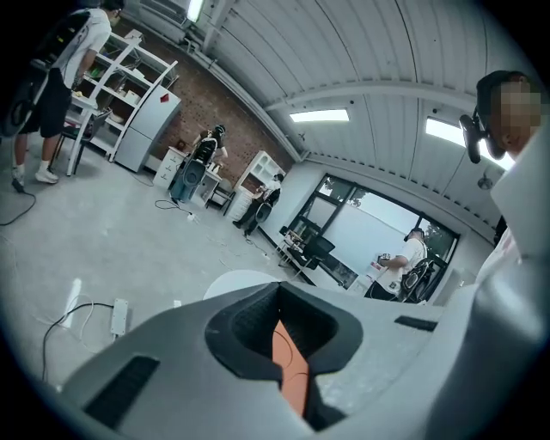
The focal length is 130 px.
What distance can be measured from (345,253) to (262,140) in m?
3.62

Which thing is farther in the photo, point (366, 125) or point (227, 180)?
point (227, 180)

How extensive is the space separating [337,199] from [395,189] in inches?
56.47

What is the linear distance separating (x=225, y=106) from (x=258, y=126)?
1.00 meters

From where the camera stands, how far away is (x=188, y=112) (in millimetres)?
2047

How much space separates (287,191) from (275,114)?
2.22 m

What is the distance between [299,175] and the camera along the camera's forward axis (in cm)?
392.1

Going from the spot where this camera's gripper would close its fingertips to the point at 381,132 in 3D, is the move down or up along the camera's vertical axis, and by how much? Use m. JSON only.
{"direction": "up", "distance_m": 1.479}

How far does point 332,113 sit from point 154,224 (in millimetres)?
2805

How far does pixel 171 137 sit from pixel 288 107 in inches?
106.05

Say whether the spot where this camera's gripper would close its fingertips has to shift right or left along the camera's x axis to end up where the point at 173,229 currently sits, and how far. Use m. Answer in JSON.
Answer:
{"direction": "left", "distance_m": 1.264}

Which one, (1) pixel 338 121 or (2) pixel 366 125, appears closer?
(2) pixel 366 125

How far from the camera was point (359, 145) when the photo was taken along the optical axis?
220.6 cm

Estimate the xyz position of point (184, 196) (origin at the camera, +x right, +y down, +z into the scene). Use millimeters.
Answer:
(-1686, -412, 2110)

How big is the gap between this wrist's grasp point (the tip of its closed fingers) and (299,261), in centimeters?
219.0

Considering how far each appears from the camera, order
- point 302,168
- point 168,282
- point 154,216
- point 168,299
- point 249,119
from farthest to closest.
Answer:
point 302,168, point 249,119, point 154,216, point 168,282, point 168,299

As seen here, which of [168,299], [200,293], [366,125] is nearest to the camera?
[168,299]

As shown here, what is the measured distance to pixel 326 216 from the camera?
10.882 ft

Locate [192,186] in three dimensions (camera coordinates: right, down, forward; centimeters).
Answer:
(-145.3, -55.9, 204.0)

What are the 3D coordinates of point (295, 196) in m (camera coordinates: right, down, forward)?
(0.567, -0.642, 3.694)

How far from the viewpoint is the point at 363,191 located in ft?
9.48

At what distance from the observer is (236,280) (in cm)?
39.9

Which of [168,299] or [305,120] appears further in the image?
[305,120]

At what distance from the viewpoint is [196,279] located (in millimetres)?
1024

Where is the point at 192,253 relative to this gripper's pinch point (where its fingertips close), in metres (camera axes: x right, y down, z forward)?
(-0.928, 0.338, 1.161)

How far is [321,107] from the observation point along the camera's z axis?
1.93 metres

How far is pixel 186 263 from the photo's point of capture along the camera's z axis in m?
1.11
